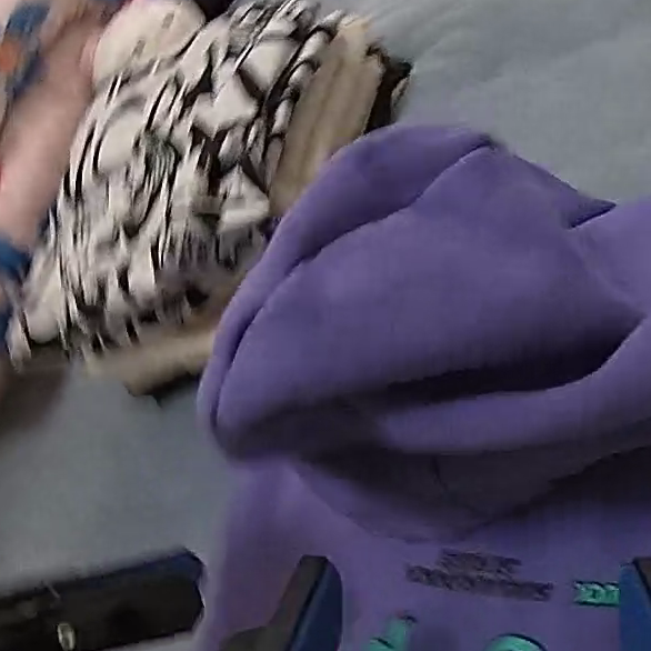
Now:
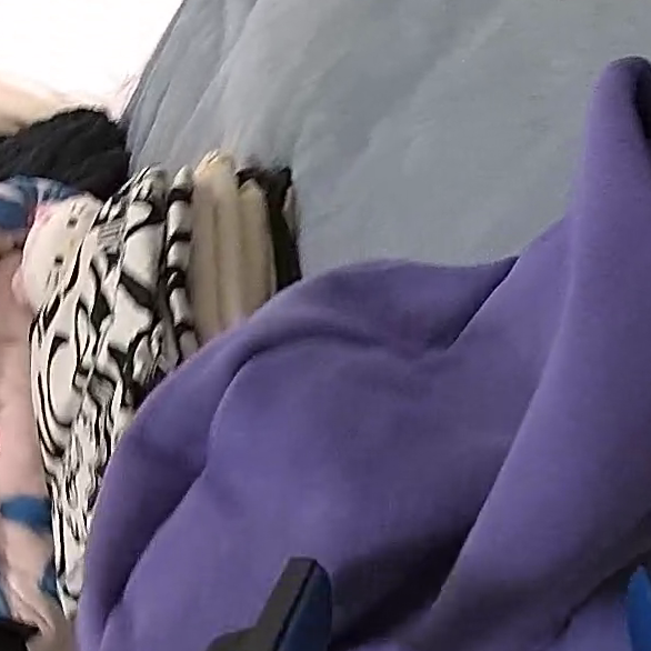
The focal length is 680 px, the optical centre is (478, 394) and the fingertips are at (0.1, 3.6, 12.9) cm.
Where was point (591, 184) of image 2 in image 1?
out of view
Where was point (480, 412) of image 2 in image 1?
[624, 285]
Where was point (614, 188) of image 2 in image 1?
out of view
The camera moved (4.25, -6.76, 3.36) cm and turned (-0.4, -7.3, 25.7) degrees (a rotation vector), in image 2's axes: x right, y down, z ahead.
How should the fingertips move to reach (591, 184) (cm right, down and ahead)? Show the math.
Same point in image 1: out of view, so can't triangulate
Depth by eye ≈ 16.4 cm
Right of the camera ≈ 2.8 cm
Down from the camera ≈ -5.3 cm
Offset = (right, down, depth) - fingertips = (2.8, -5.3, 16.4) - (0.1, 3.6, 12.9) = (2.7, -8.9, 3.5) cm
Between the fingers? no
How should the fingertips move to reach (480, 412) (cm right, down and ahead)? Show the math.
Same point in image 1: (624, 285)
Lens distortion: small
Without the rotation = (624, 285) rotated by (0.4, 7.3, -25.7) degrees = (649, 203)
Disparity in y = 203 - 412 = -209 px
Pixels from centre = 203 - 394 = -191 px
Depth = (focal length · move down - pixels from centre · move ahead) / disparity = (680 · (-6.76) - (-191) · 3.36) / (-209) = (-4596.8 - (-641.76)) / (-209) = -3955.04 / (-209) = 18.9 cm
Right of the camera = (x - centre x) · depth / focal length = (480 - 478) · 18.9 / 680 = 0.1 cm
Down from the camera = (y - centre y) · depth / focal length = (412 - 394) · 18.9 / 680 = 0.5 cm
Offset = (right, down, depth) - fingertips = (0.1, 0.5, 18.9) - (0.1, 3.6, 12.9) = (0.0, -3.1, 6.0) cm
Between the fingers? no
